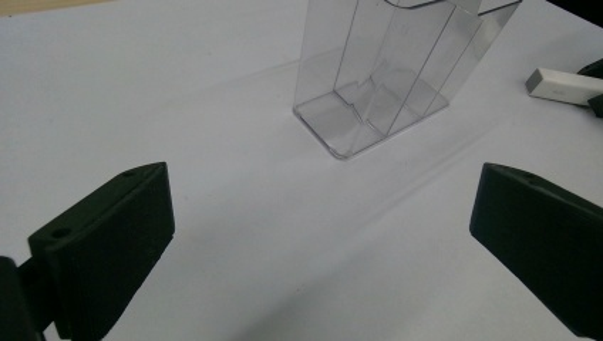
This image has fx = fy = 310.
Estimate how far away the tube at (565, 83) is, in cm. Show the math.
Real size ~ 2.5 cm
Opposite edges: (562, 101), (567, 73)
Size in the image = sqrt((567 - 562)**2 + (101 - 73)**2) = 28 px
Depth = focal length * real size / size in the image = 310 * 2.5 / 28 = 27.7 cm
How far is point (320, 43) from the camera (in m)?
0.17
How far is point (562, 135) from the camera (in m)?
0.26
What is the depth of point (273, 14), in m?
0.31
